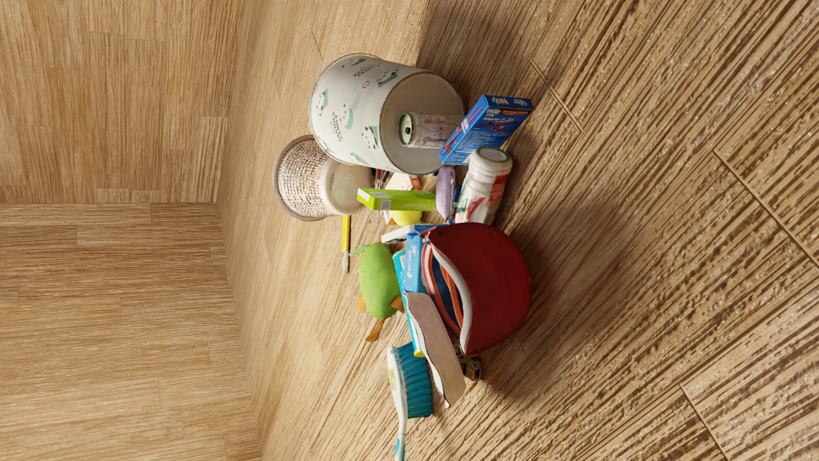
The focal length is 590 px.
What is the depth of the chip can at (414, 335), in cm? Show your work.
Edges: (398, 251), (418, 357)
Physical size parallel to the image plane ~ 21.6 cm
Apparent size = sqrt((418 - 398)**2 + (357 - 251)**2) = 108 px
Distance from the camera = focal length * physical size / apparent size = 590 * 21.6 / 108 = 118.0 cm
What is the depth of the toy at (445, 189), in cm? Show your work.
Edges: (448, 165), (443, 218)
Physical size parallel to the image plane ~ 10.0 cm
Apparent size = sqrt((448 - 443)**2 + (218 - 165)**2) = 53 px
Distance from the camera = focal length * physical size / apparent size = 590 * 10.0 / 53 = 111.3 cm
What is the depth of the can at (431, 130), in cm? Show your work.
Edges: (400, 118), (461, 122)
Physical size parallel to the image plane ~ 10.3 cm
Apparent size = sqrt((461 - 400)**2 + (122 - 118)**2) = 61 px
Distance from the camera = focal length * physical size / apparent size = 590 * 10.3 / 61 = 99.6 cm
